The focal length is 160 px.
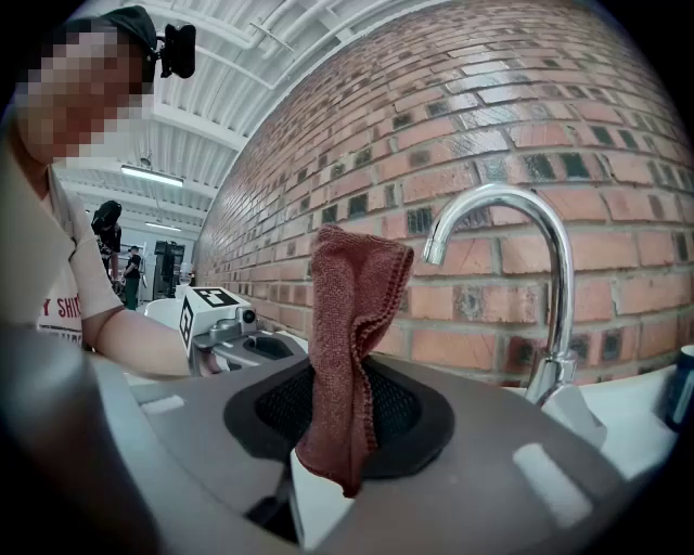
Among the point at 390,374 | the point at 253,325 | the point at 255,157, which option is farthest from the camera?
the point at 255,157

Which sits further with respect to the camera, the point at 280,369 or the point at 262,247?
the point at 262,247

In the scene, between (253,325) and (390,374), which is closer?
(390,374)

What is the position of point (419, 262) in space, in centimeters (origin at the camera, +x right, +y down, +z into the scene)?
(10.8, -1.7, 23.0)

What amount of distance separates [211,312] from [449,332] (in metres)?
0.295

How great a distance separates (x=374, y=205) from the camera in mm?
289

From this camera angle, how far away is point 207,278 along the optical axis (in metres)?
1.594

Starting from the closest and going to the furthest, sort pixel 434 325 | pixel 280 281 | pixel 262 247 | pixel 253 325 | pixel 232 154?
pixel 253 325 < pixel 434 325 < pixel 280 281 < pixel 262 247 < pixel 232 154

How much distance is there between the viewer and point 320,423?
3.00 inches

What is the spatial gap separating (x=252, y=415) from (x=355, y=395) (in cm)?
5.8

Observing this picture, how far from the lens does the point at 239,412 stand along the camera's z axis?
0.041 m

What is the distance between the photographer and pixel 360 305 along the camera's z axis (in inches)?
3.59

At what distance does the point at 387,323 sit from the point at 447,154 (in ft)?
0.966

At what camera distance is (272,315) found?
473 mm

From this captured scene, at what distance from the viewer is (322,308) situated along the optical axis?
0.088 m

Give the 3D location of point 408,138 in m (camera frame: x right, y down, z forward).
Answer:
(0.122, -0.268, 0.255)

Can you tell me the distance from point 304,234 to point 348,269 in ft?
1.166

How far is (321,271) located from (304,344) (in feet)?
1.031

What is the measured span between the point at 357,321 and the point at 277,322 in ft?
1.435

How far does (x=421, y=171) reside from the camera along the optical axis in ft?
0.780

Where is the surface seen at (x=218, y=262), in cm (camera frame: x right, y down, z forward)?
(-107.4, -9.7, 117.4)

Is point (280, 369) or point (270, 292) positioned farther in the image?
point (270, 292)

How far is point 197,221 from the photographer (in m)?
2.978
